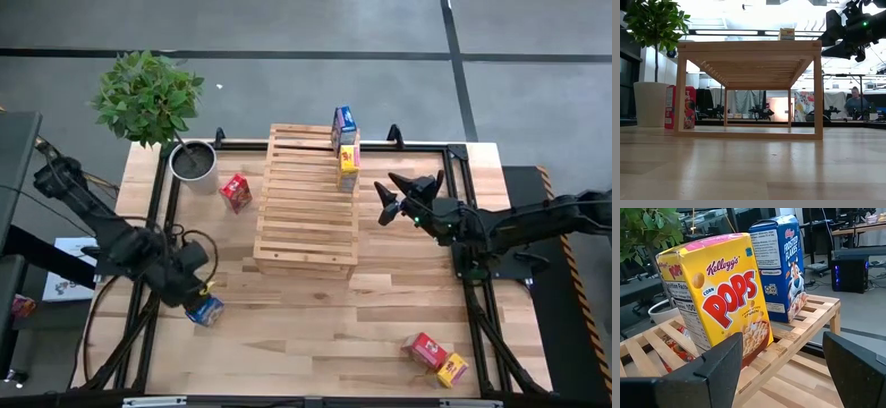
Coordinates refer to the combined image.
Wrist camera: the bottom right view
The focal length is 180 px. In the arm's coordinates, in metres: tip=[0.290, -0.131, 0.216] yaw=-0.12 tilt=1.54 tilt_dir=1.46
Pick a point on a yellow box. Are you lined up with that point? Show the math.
Yellow box: at (717, 297)
Where the gripper would land if it went straight down: (798, 407)
Offset right in the picture ~ -0.049 m
Offset up in the picture ~ 0.049 m
Picture right, in the arm's axes = (cos(yaw), sin(yaw)) = (cos(-0.12), sin(-0.12)) = (0.993, -0.120)
Picture up, in the arm's axes = (-sin(yaw), cos(yaw)) = (0.120, 0.993)
Move = offset right * picture right + offset up * picture up = -0.049 * (0.993, -0.120) + 0.049 * (0.120, 0.993) = (-0.043, 0.055) m
Target = tip + move = (0.290, -0.131) + (-0.043, 0.055) = (0.247, -0.076) m
Length of the move = sqrt((-0.043)**2 + 0.055**2) = 0.070 m
Lined up (within 0.02 m)? 0.070 >= 0.02, so no
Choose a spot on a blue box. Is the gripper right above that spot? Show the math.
Blue box: at (778, 263)
Where the gripper would land if it went straight down: (798, 407)
Offset right in the picture ~ 0.008 m (measured in the arm's xy plane; from this camera angle, the point appears left of the landing spot)
Offset up in the picture ~ 0.117 m
Picture right, in the arm's axes = (cos(yaw), sin(yaw)) = (cos(-0.12), sin(-0.12)) = (0.993, -0.120)
Picture up, in the arm's axes = (-sin(yaw), cos(yaw)) = (0.120, 0.993)
Move = offset right * picture right + offset up * picture up = 0.008 * (0.993, -0.120) + 0.117 * (0.120, 0.993) = (0.022, 0.115) m
Target = tip + move = (0.290, -0.131) + (0.022, 0.115) = (0.312, -0.016) m
Length of the move = sqrt(0.022**2 + 0.115**2) = 0.117 m
Lined up (within 0.02 m)? 0.117 >= 0.02, so no
